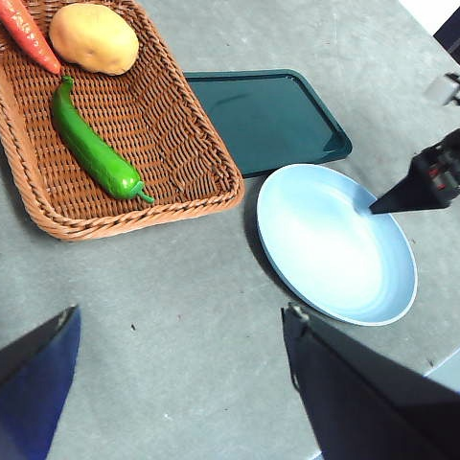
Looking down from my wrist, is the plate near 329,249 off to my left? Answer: no
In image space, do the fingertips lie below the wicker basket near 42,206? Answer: yes
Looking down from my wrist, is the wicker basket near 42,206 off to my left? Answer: yes
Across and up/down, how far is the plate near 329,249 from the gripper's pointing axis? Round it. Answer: 16 centimeters right, then 12 centimeters down
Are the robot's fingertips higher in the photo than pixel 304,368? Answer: yes
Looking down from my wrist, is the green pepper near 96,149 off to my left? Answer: yes
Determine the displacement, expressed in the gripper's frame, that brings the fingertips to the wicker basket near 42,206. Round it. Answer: 10 centimeters left, then 2 centimeters down, then 18 centimeters forward
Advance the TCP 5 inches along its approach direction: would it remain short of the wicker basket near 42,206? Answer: yes
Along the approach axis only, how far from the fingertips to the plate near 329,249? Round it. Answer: 34 centimeters
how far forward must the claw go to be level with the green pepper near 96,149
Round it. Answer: 27 centimeters
